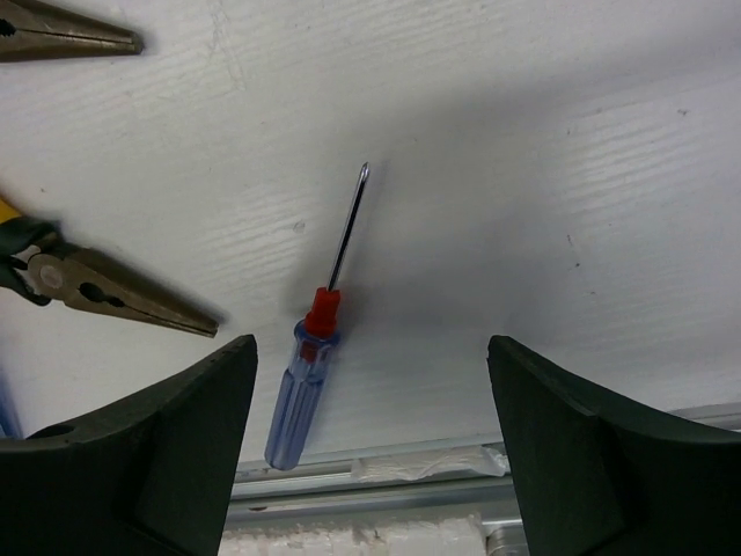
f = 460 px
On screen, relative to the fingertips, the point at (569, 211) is higher.
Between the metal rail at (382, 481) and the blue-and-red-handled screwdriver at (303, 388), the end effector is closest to the blue-and-red-handled screwdriver.
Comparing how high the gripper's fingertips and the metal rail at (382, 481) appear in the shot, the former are higher.
